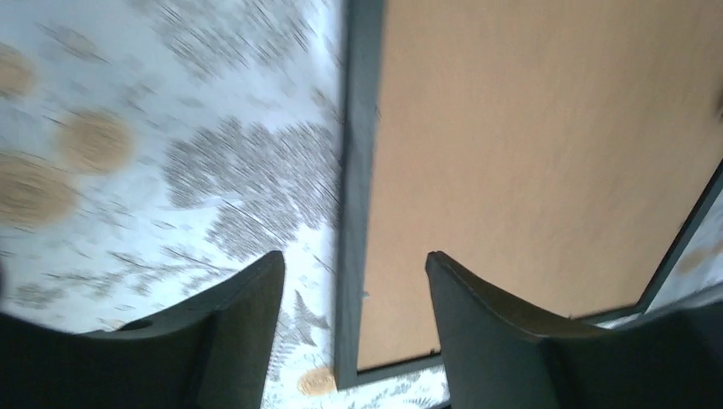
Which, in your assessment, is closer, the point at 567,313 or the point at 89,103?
the point at 89,103

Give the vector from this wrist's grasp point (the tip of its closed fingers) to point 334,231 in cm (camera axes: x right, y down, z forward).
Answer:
(-1.6, -0.4, 8.5)

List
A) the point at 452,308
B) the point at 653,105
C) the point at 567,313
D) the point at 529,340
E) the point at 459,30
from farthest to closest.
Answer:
the point at 567,313 → the point at 653,105 → the point at 459,30 → the point at 452,308 → the point at 529,340

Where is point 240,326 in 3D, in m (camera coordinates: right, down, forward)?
(-0.032, 0.031, 0.095)

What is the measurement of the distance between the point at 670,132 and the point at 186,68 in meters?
0.330

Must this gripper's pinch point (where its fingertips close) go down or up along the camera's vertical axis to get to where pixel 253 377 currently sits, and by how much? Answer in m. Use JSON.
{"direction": "down", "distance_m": 0.031}

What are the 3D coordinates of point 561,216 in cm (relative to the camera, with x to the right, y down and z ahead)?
(15.3, 0.6, 28.2)

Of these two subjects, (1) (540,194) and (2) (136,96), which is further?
(1) (540,194)

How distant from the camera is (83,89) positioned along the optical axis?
0.157 metres

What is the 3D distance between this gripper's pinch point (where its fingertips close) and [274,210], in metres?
0.084

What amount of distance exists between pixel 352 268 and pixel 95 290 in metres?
0.150

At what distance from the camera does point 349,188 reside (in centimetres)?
21.4

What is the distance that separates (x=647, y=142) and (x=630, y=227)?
0.279 ft

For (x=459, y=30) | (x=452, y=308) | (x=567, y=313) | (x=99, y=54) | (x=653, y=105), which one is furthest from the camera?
(x=567, y=313)

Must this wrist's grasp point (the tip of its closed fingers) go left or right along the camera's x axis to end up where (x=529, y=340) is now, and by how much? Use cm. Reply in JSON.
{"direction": "right", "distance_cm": 3.0}

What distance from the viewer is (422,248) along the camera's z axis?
0.253 metres

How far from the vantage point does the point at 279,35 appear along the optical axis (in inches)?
6.67

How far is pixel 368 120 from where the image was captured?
196mm

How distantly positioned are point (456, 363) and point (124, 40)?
0.180 m

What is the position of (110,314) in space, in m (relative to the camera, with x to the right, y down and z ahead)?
(-0.151, 0.063, 0.216)

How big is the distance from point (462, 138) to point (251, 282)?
0.516 ft

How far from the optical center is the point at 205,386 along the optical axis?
7.4 cm

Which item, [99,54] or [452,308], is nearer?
[452,308]

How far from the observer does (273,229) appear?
22.1cm

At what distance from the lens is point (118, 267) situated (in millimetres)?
203

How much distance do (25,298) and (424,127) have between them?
236 mm

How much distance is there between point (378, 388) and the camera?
338 millimetres
